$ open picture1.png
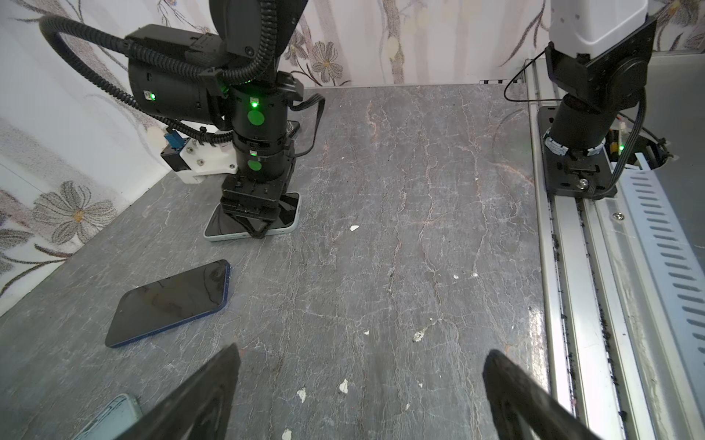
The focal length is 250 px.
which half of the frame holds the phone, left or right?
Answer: left
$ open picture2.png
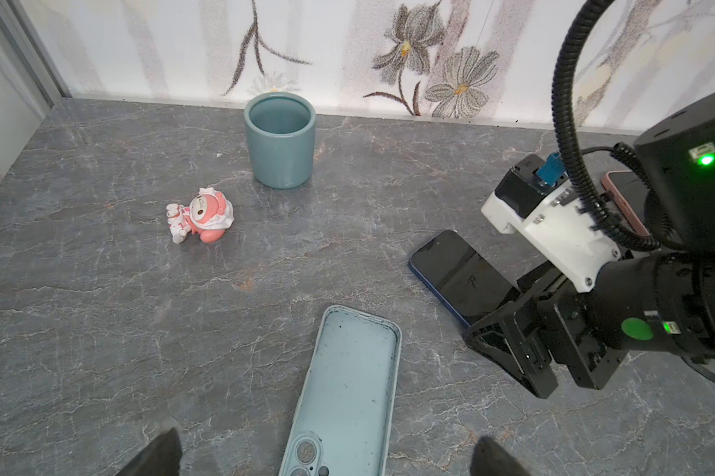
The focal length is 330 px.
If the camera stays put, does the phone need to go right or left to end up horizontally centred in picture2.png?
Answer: left
